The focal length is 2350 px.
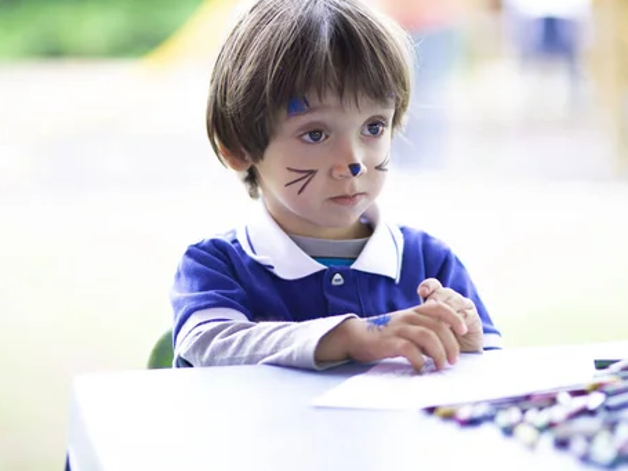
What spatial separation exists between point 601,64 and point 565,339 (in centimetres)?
665

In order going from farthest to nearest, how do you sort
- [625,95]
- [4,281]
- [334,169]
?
[625,95] → [4,281] → [334,169]

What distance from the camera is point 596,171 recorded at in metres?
11.1

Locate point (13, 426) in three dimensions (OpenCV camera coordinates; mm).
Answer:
(-615, 389, 4801)

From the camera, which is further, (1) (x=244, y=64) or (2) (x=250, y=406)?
(1) (x=244, y=64)

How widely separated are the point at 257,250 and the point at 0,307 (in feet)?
13.3

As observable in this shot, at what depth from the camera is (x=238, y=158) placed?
2.41m

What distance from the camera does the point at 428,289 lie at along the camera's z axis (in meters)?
2.01

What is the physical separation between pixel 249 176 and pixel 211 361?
52 centimetres

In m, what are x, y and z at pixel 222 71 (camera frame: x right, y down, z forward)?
(-0.09, -0.17, 2.42)

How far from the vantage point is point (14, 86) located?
1410cm

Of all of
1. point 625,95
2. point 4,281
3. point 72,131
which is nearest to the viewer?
point 4,281

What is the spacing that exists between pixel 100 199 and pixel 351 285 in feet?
24.5

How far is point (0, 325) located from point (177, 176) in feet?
17.2

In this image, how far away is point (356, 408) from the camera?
157 cm

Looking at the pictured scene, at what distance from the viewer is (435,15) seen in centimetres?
897

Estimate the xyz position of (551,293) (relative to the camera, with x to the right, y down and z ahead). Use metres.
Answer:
(0.68, 0.16, 6.67)

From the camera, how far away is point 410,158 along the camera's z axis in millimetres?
10458

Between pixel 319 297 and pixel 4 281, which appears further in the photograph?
pixel 4 281

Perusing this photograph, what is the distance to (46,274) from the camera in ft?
23.0

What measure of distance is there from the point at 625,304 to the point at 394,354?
467 cm

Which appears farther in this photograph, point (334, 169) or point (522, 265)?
point (522, 265)

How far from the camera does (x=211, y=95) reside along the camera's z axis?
244 cm
